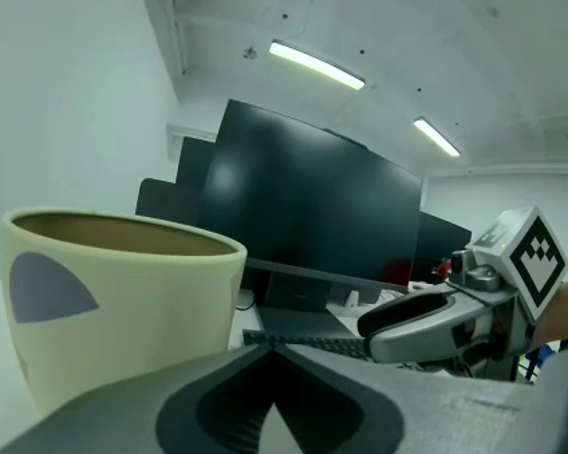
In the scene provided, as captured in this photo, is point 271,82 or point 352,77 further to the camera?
point 271,82

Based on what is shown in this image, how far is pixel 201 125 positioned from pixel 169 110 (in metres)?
0.529

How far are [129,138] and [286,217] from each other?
198.1 cm

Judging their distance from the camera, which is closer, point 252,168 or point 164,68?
point 252,168

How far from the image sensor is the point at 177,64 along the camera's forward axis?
2296mm

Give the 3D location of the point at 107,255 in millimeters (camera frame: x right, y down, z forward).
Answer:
(-63, 9, 57)

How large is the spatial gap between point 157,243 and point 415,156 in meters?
4.892

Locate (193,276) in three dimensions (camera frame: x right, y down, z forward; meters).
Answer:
(-0.040, 0.022, 0.082)

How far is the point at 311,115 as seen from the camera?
126.02 inches

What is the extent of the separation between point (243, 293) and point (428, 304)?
1.414 ft

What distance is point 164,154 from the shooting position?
2.512 m

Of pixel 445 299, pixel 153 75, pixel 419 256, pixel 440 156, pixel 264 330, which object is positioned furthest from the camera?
pixel 440 156

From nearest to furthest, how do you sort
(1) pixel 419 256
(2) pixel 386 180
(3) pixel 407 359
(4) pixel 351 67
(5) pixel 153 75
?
(3) pixel 407 359 < (2) pixel 386 180 < (1) pixel 419 256 < (5) pixel 153 75 < (4) pixel 351 67

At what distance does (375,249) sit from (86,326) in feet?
1.618

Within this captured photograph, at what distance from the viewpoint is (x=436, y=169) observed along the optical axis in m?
3.680

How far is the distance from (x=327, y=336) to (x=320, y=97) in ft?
11.729

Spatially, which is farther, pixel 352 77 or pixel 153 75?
pixel 352 77

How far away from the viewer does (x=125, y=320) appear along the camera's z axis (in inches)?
2.37

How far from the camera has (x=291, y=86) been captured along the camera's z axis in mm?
2913

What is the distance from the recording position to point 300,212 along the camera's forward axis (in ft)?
1.303

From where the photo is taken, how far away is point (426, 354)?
0.391ft

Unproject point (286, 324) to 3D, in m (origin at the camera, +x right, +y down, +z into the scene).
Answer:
(0.006, 0.205, 0.394)

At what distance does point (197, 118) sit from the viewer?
2.720 meters
